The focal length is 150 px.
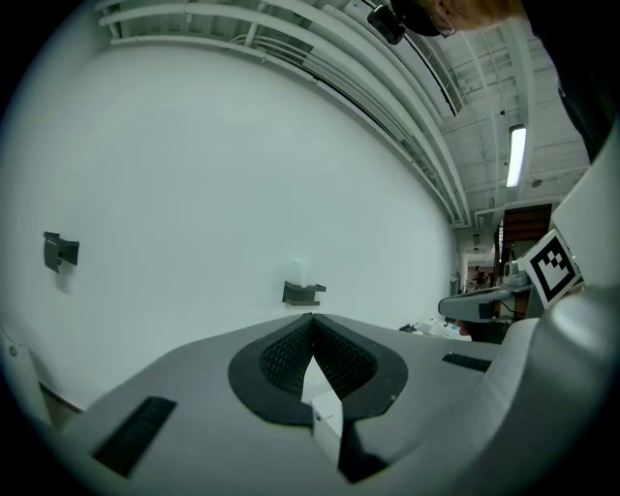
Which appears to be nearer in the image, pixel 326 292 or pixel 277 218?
pixel 277 218

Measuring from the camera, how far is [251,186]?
0.584 meters

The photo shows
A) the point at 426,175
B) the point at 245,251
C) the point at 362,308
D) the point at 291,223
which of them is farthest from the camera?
the point at 426,175

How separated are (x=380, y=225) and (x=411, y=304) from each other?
960 millimetres

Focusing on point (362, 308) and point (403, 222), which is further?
point (403, 222)

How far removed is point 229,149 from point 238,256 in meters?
0.480

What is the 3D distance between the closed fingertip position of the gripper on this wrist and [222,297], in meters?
0.548

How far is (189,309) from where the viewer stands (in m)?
0.433

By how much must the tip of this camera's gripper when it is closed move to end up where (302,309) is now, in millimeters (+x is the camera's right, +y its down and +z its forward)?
(-48, 255, 571)

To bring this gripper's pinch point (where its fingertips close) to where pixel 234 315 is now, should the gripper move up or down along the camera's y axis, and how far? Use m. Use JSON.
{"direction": "down", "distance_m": 0.225}

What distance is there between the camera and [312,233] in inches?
28.74

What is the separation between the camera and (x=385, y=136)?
1.127 metres

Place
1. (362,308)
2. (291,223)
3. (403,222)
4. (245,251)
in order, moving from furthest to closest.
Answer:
(403,222) > (362,308) > (291,223) > (245,251)

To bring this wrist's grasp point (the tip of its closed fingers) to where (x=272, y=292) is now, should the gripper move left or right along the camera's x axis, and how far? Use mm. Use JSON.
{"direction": "left", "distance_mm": 174}

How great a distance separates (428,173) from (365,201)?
1581 millimetres

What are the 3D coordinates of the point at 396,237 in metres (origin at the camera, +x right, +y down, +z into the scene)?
(0.747, -0.076, 1.168)

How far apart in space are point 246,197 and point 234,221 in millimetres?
116

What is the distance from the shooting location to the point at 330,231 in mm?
792

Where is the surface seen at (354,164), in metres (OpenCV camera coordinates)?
(0.308, -0.590, 0.944)

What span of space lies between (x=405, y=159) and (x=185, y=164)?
6.922 feet

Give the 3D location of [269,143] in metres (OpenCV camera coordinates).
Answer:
(-0.207, -0.518, 0.634)

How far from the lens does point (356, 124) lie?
1.026m

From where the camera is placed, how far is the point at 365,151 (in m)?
1.041

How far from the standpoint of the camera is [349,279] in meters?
0.844

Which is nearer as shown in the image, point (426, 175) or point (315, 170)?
point (315, 170)

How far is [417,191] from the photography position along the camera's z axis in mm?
1562

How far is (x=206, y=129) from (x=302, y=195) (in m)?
0.568
